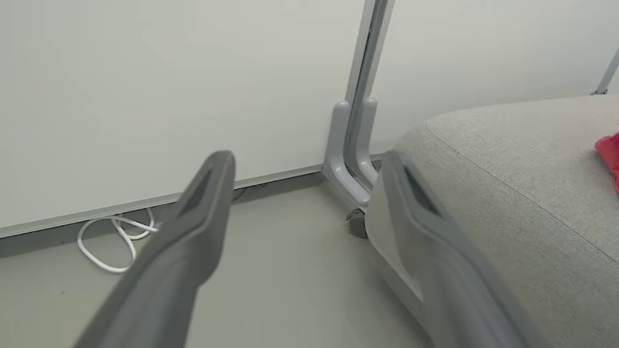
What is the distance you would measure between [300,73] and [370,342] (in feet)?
1.619

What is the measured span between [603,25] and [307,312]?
1.282 meters

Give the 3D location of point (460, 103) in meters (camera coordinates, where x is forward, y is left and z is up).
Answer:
(1.046, -0.417, 0.194)

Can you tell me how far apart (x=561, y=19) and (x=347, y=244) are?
2.962 feet

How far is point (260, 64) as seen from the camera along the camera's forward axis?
697 millimetres

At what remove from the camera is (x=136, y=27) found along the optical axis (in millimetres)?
565

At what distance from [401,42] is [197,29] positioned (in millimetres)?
446

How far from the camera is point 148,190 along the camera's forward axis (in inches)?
28.94

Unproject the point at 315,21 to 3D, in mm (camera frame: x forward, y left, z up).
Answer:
(702, -13, 283)

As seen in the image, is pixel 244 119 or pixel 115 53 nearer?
pixel 115 53

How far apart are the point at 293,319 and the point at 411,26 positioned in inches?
24.84

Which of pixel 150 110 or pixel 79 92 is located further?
pixel 150 110

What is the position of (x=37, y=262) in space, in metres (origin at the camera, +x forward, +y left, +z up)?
(0.693, 0.468, -0.152)

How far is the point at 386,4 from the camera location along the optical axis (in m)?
0.754

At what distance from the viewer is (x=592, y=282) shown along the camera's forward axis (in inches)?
14.72

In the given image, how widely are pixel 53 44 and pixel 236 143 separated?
1.120 ft

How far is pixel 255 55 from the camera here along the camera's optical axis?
68.2 centimetres

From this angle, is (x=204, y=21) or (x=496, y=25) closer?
(x=204, y=21)

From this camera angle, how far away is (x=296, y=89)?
2.522 feet

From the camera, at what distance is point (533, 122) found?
1.850 feet

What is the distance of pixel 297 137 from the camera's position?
0.840 metres

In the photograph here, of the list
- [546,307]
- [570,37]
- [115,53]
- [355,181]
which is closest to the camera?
[546,307]

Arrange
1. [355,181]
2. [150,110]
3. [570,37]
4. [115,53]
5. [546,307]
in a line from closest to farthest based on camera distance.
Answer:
1. [546,307]
2. [115,53]
3. [150,110]
4. [355,181]
5. [570,37]
